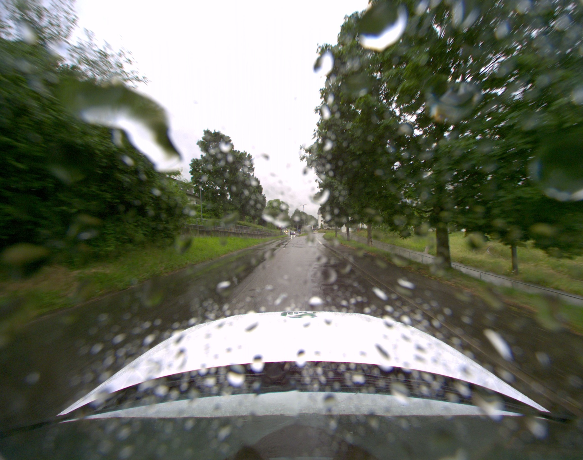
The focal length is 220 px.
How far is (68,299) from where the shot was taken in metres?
4.74

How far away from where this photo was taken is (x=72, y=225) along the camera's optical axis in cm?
627

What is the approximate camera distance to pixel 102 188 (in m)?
6.80

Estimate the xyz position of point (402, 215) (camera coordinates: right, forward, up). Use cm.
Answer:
(604, 1233, 73)

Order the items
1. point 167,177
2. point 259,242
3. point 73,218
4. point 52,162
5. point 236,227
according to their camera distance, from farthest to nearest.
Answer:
point 236,227, point 259,242, point 167,177, point 73,218, point 52,162

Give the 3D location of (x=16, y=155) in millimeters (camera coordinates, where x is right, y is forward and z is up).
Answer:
(-5396, 4222, 1405)

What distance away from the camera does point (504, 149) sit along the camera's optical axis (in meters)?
4.39

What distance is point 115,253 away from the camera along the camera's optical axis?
24.2ft

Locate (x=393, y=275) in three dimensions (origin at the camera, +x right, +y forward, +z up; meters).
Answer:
(2.96, 6.60, -1.40)

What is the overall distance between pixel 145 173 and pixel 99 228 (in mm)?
2276

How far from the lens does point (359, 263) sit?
8.74 metres

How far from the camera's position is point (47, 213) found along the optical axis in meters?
5.25

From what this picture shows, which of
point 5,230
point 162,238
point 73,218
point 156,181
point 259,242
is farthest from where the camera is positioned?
point 259,242

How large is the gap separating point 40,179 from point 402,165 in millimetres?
9076

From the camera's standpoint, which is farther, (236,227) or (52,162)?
(236,227)

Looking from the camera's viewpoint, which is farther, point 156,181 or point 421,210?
point 421,210

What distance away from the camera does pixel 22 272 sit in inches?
198

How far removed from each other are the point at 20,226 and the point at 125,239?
2.99 metres

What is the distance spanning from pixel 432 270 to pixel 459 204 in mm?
2711

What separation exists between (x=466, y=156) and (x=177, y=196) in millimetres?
10427

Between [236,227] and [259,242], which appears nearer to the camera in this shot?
[259,242]

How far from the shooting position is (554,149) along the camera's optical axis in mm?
3926

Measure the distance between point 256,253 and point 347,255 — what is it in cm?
636
